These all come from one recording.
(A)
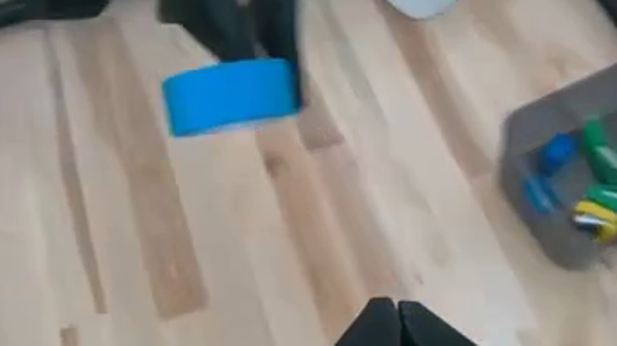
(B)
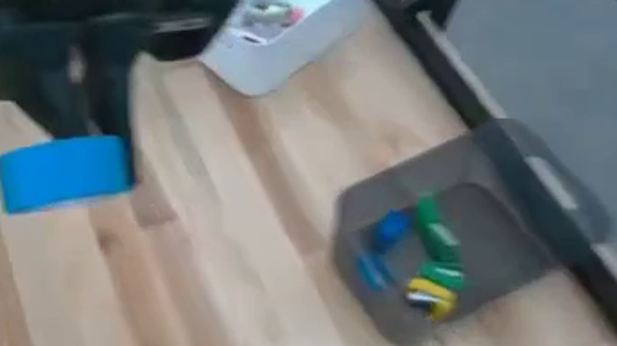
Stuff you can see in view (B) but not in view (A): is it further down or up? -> Up.
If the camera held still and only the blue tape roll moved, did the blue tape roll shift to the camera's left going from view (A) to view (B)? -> Yes.
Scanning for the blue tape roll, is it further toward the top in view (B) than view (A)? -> No.
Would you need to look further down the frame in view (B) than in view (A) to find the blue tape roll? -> Yes.
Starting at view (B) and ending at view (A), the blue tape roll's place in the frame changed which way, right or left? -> Right.
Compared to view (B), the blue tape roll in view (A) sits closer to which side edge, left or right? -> Right.
